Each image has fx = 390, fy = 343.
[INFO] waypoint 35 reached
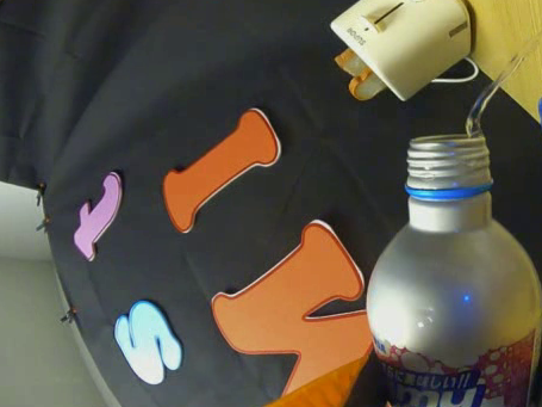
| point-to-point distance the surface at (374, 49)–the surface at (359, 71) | 3.7 inches |
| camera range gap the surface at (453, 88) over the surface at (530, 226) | 5.0 inches |
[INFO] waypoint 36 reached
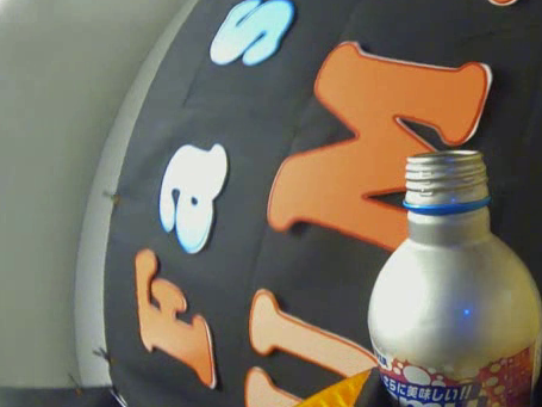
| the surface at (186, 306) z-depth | 29.5 inches |
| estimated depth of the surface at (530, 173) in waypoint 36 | 17.4 inches |
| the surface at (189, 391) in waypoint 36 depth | 29.2 inches |
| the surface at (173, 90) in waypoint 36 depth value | 37.0 inches |
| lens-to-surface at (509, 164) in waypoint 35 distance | 19.7 inches |
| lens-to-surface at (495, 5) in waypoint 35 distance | 12.1 inches |
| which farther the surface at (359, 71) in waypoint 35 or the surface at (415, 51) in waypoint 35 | the surface at (359, 71) in waypoint 35 |
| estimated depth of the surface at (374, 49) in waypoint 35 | 16.8 inches |
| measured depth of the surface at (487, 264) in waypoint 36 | 3.5 inches |
